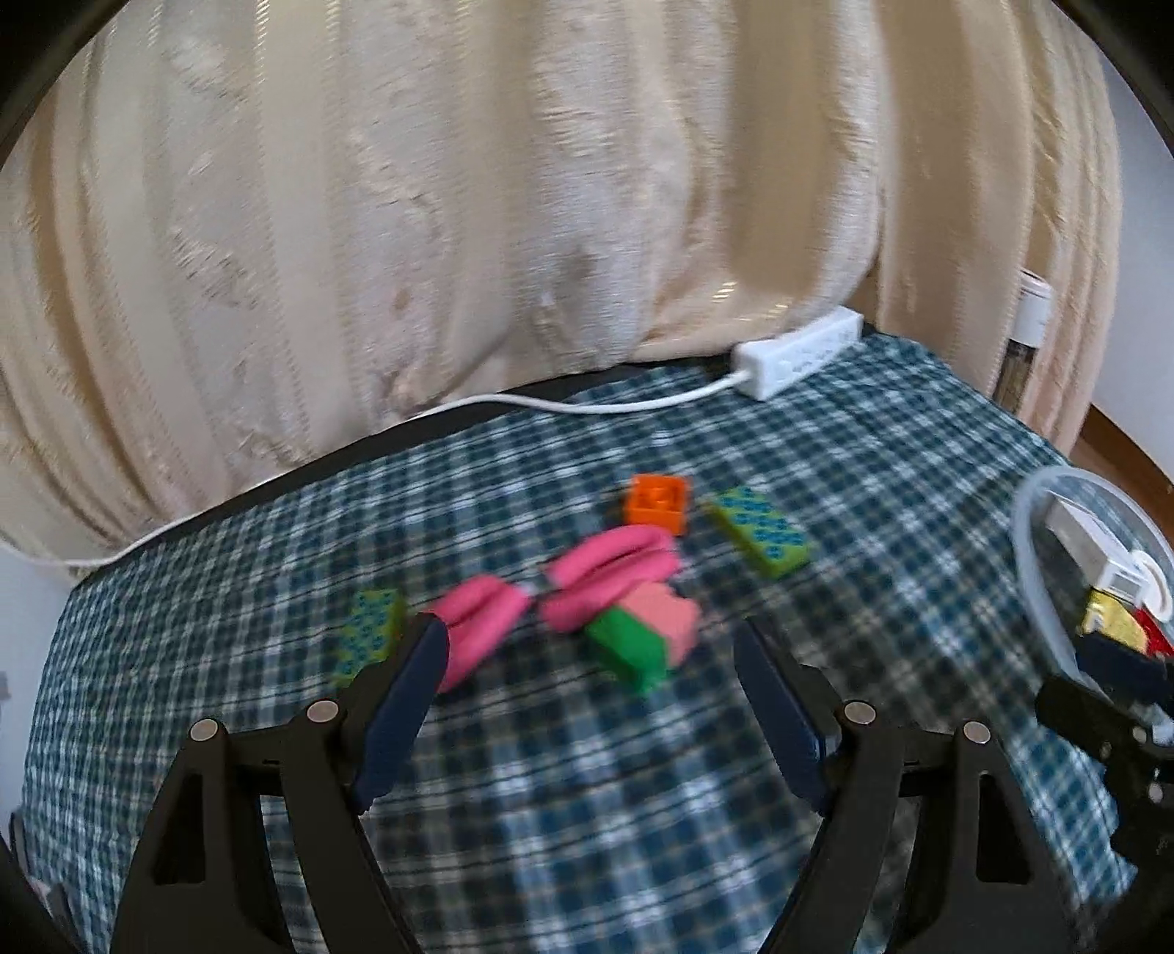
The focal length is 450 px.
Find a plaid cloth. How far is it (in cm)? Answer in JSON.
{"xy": [560, 809], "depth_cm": 15.8}
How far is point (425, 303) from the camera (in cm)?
33.5
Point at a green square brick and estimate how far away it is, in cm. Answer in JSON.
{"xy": [776, 548], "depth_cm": 22.9}
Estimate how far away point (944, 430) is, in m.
0.298
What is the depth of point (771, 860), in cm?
12.6
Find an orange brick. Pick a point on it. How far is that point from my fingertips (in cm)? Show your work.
Where the fingertips would meet: at (588, 616), depth ≈ 13.1 cm
Orange brick: at (658, 498), depth ≈ 26.8 cm
Ahead = object depth − fingertip depth = 26.8 − 13.1 = 13.7 cm
Right of the fingertips ≈ 4.2 cm
Down from the fingertips ≈ -3.5 cm
Total distance = √(ahead² + right² + down²) = √(13.7² + 4.2² + (-3.5)²) = 14.8 cm
